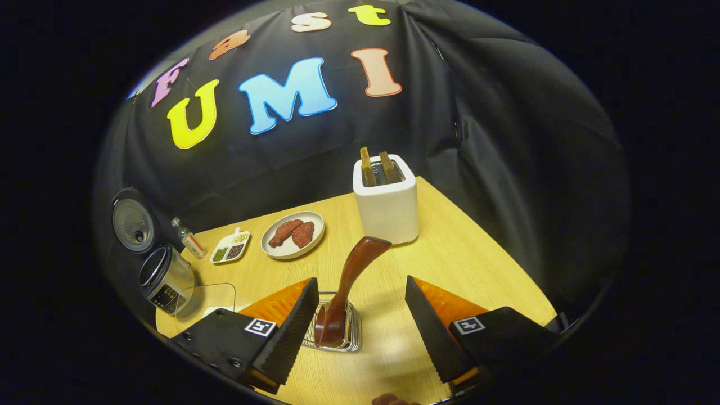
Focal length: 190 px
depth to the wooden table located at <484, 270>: 27.3 cm
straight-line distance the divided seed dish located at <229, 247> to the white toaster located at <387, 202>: 56.7 cm
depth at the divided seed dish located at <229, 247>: 50.6 cm
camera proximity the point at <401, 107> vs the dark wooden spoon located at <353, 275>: the dark wooden spoon located at <353, 275>
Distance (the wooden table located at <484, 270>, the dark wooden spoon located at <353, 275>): 27.6 cm
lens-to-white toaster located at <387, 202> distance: 33.5 cm
